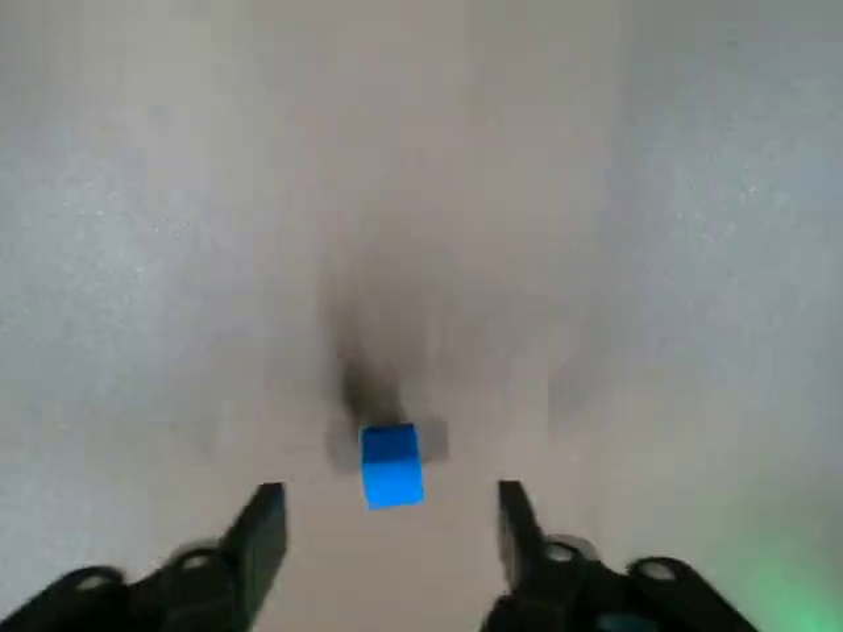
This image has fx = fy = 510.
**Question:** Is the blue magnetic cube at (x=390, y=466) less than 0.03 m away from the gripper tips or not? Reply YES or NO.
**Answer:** YES

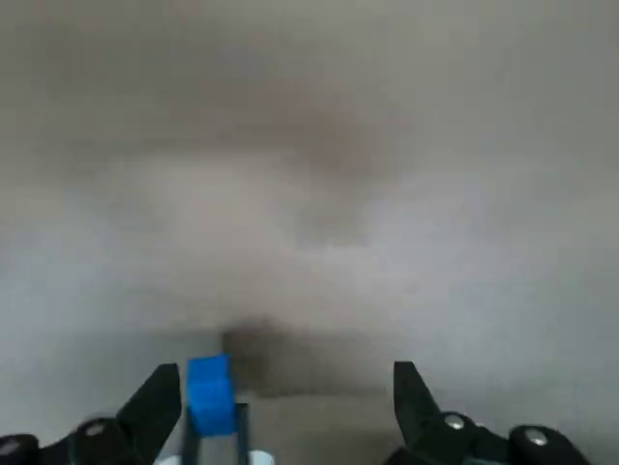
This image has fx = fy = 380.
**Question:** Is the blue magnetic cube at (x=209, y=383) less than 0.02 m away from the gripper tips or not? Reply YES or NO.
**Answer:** NO

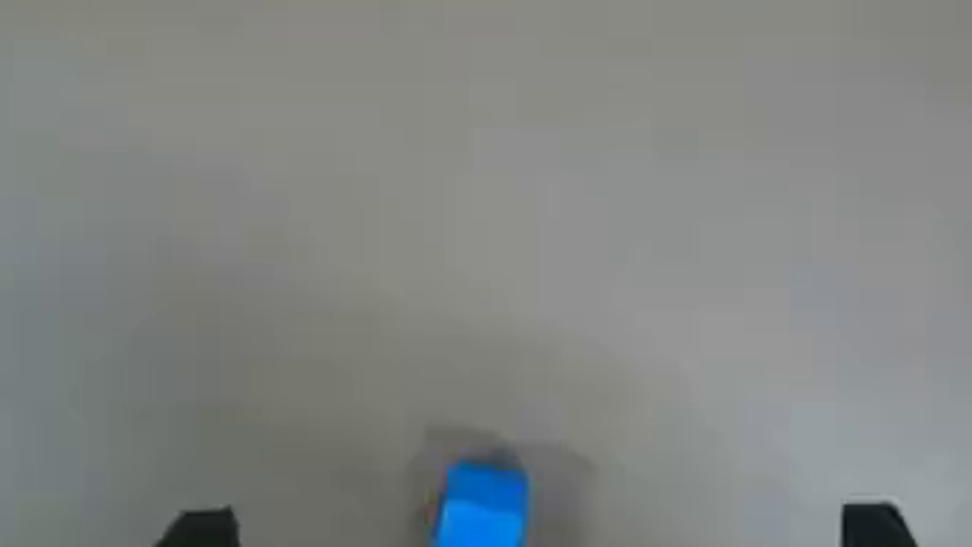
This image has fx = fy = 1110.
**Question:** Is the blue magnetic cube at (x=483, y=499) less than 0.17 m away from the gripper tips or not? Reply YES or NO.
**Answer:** YES

